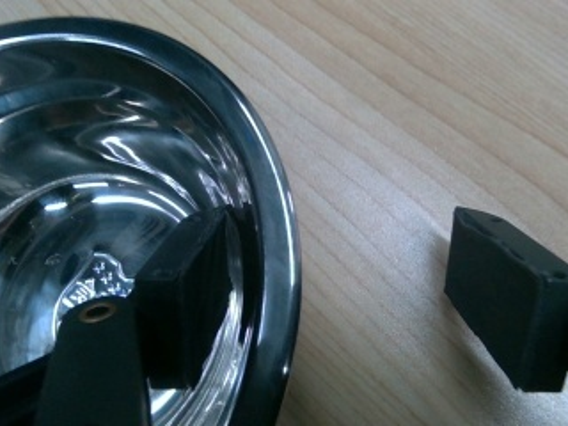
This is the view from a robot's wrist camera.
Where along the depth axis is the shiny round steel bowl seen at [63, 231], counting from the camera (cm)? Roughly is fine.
12 cm
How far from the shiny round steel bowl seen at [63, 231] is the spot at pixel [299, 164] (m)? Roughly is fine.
0.07 m
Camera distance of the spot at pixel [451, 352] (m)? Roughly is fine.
0.10 m
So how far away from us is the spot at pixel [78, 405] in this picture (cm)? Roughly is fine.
5 cm
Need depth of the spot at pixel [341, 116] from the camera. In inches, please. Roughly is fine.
5 in
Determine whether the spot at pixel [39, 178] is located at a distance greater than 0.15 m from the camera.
no
